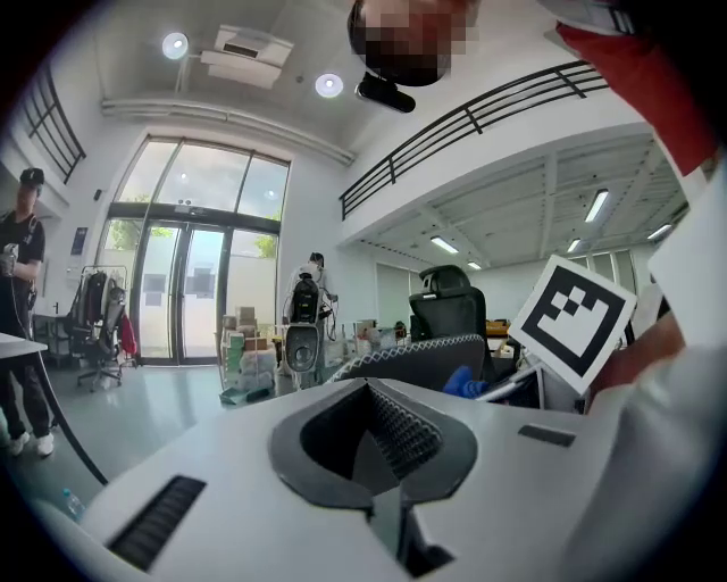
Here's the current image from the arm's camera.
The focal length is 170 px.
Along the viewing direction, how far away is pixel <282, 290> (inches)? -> approximately 115.6 in
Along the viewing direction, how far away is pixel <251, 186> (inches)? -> approximately 110.3 in
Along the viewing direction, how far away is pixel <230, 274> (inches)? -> approximately 102.0 in
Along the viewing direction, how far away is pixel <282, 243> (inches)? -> approximately 117.3 in
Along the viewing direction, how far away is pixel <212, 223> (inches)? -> approximately 93.1 in
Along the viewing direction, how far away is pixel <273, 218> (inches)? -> approximately 121.5 in
